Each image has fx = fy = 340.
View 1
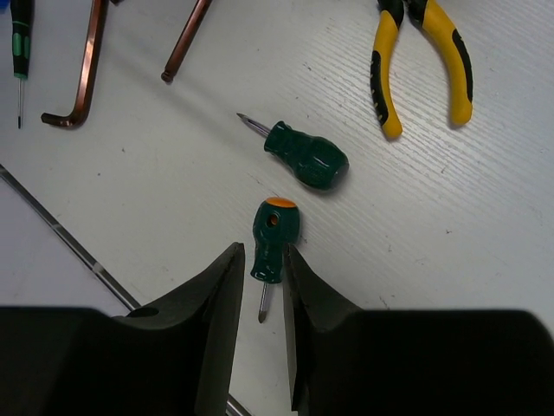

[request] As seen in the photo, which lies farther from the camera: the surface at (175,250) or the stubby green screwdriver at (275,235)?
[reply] surface at (175,250)
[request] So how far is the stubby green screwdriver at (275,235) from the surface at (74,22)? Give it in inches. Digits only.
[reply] 11.2
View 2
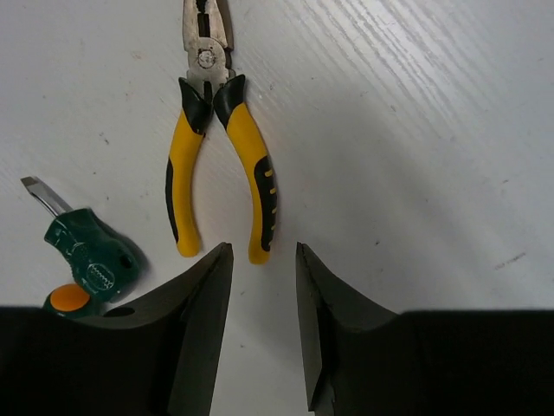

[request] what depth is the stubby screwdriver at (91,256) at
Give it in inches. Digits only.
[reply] 7.6
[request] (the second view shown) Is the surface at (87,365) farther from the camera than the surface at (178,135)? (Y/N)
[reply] N
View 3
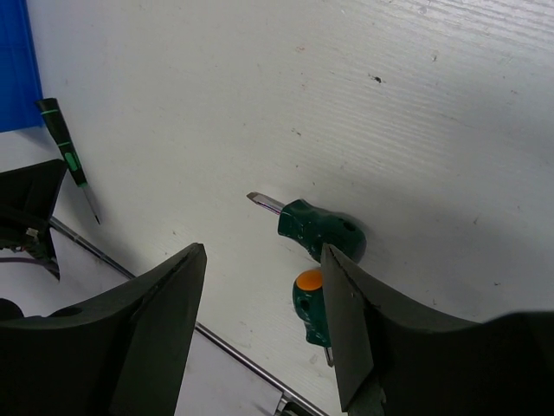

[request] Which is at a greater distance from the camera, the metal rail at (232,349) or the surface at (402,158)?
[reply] metal rail at (232,349)
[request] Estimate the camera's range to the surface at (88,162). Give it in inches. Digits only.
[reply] 14.7
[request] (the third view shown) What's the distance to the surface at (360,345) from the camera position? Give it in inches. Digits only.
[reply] 3.3
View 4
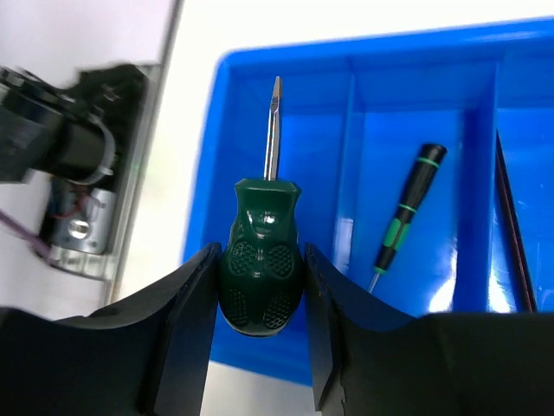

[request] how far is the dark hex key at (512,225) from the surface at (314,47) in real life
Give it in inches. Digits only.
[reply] 6.8
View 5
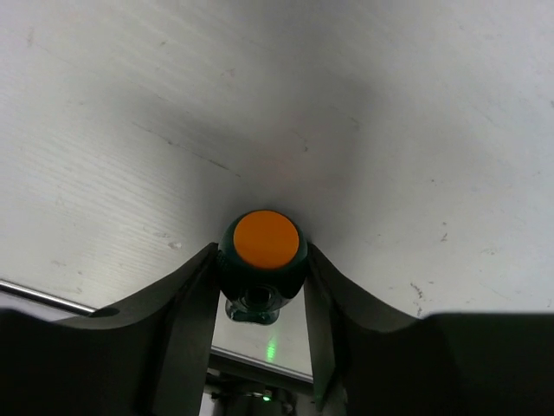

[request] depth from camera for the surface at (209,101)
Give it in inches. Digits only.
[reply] 3.9
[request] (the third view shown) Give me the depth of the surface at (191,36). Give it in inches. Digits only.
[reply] 9.6
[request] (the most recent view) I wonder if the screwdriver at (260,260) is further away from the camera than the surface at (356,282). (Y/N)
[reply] N
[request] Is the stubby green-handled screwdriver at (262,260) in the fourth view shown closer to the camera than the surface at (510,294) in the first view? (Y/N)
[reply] Y
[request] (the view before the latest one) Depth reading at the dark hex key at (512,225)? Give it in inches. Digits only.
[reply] 8.7
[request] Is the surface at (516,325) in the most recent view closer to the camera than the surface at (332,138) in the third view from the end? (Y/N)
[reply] Y
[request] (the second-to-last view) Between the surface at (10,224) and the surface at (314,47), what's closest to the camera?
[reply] surface at (314,47)
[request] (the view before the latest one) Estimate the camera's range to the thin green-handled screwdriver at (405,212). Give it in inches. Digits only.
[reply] 9.4
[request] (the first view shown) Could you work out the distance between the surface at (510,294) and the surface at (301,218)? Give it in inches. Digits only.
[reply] 5.7
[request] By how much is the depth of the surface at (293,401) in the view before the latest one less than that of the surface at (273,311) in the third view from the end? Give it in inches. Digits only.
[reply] 2.1
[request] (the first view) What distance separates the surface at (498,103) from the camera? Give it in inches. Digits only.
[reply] 8.5
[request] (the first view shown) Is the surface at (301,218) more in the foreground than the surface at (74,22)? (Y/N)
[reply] Y
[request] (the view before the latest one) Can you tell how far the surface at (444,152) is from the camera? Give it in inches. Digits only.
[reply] 9.3
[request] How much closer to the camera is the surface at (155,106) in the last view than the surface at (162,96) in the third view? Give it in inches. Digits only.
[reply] 7.1
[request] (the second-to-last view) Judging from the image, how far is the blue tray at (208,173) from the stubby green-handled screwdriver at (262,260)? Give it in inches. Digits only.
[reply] 4.7
